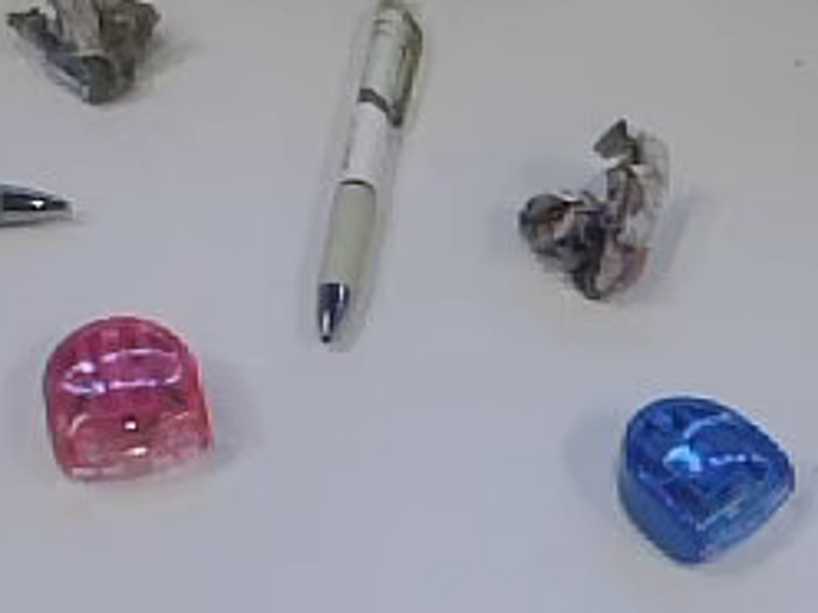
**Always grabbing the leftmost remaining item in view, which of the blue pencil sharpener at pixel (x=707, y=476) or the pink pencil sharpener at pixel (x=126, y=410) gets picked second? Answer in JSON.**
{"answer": "the blue pencil sharpener"}

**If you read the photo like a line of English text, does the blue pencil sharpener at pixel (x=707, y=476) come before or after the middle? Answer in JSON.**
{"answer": "after"}

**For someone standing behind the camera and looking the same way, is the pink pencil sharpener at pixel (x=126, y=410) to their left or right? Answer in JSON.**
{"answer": "left"}

